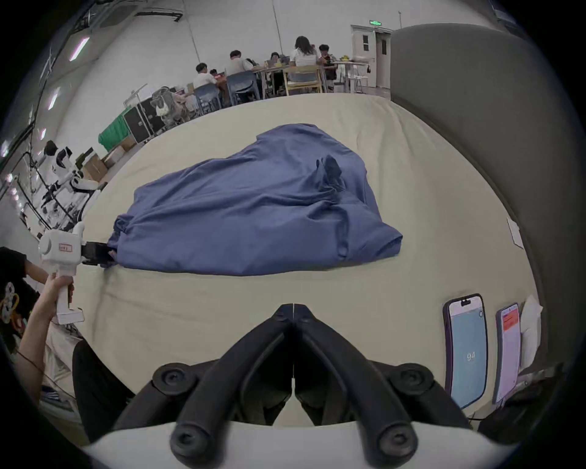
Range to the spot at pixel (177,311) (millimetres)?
203 mm

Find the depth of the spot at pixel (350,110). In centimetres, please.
59.4 cm

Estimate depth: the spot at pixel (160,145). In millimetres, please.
774 mm

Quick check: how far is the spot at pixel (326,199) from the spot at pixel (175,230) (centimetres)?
29.3 cm

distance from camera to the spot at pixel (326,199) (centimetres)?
27.5 cm

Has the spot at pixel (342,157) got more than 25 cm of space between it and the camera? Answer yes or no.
yes

